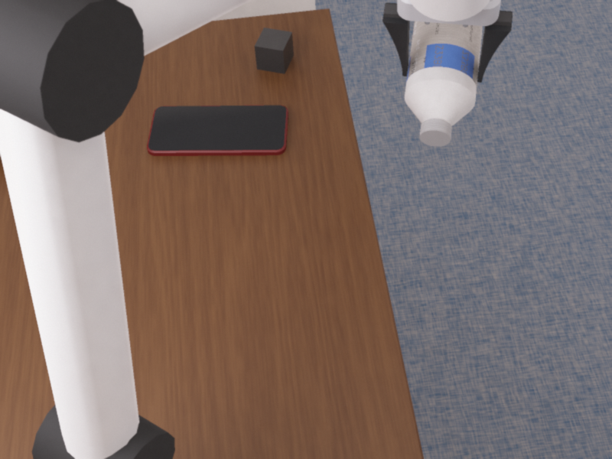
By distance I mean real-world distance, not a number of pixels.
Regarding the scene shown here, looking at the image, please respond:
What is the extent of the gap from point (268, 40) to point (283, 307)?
1.167ft

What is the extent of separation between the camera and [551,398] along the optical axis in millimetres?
1611

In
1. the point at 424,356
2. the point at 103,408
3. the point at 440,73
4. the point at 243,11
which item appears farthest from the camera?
the point at 424,356

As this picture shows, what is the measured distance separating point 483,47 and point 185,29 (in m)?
0.456

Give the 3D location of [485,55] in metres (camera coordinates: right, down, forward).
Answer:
(0.168, -0.163, 0.846)

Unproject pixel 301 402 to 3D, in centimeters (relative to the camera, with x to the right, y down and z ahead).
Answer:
(-0.4, 15.2, 79.2)

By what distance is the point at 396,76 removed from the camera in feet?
7.126

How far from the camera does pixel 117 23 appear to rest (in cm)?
38.4

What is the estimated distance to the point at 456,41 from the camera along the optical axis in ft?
2.884

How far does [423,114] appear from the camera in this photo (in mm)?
875

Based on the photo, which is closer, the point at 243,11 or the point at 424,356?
the point at 243,11

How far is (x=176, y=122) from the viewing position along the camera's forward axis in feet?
3.321

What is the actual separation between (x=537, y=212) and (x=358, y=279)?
1.103 meters

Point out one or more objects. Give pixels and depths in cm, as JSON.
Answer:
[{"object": "bottle", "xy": [442, 77], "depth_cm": 86.1}, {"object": "cube", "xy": [274, 50], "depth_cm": 104.5}]

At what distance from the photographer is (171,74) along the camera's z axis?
1.076 metres

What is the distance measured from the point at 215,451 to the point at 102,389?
0.263m

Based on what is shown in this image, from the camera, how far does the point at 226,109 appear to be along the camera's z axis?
102.2 cm

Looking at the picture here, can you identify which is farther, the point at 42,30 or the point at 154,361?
the point at 154,361
